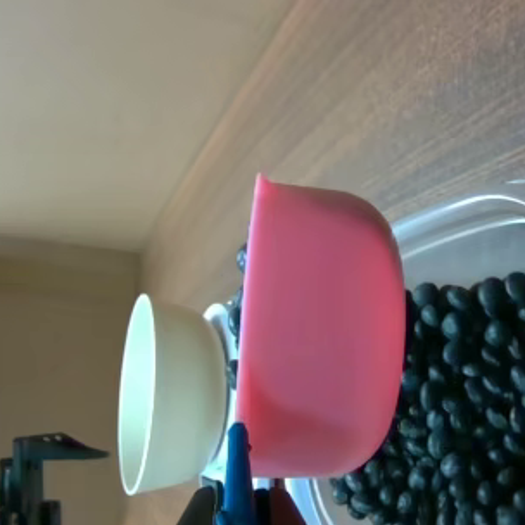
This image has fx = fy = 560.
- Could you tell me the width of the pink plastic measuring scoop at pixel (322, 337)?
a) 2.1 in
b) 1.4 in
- b) 1.4 in
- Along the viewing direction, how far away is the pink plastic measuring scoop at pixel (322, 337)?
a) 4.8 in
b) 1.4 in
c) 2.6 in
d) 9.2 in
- a) 4.8 in
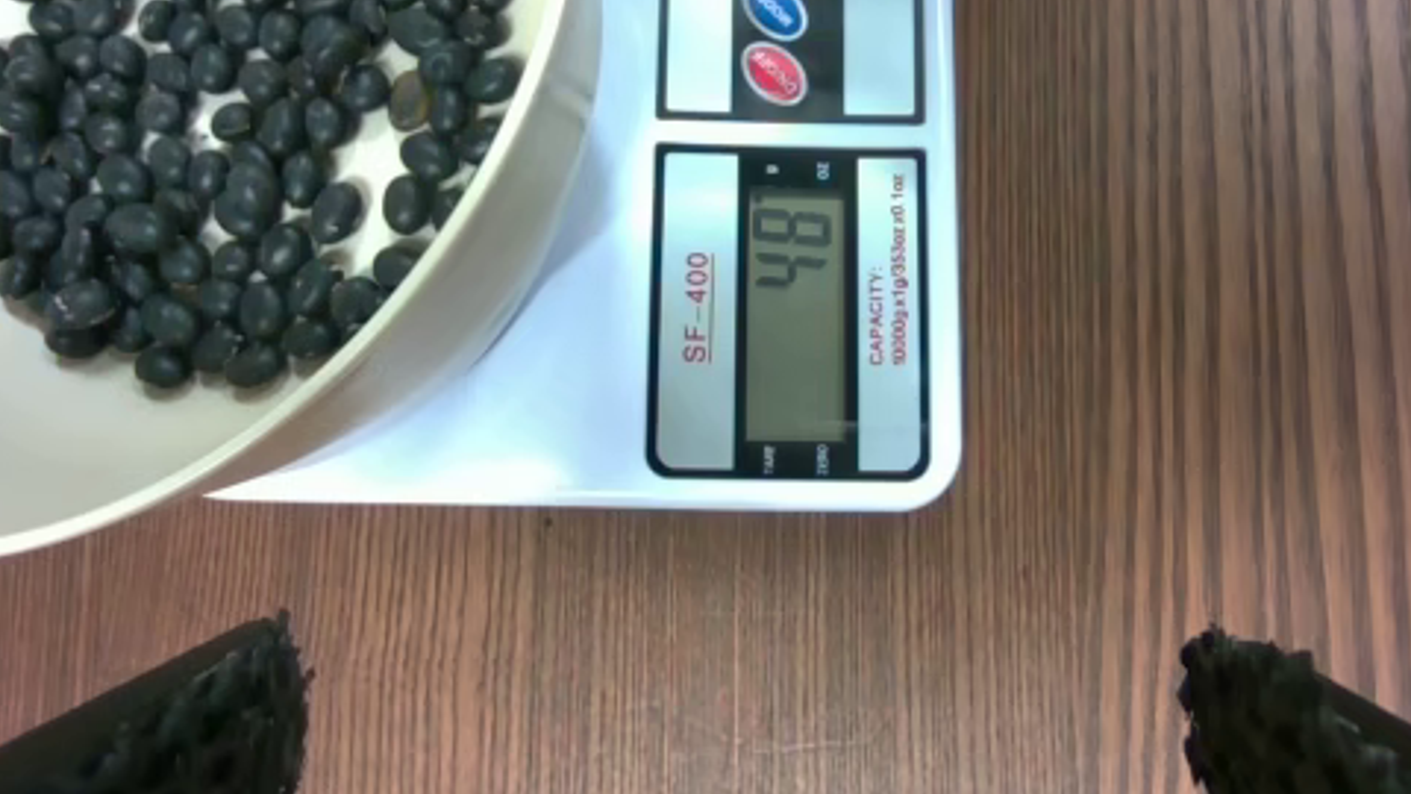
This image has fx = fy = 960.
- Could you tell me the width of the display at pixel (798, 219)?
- 0.7 in.
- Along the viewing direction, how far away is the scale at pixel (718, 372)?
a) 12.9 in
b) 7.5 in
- b) 7.5 in
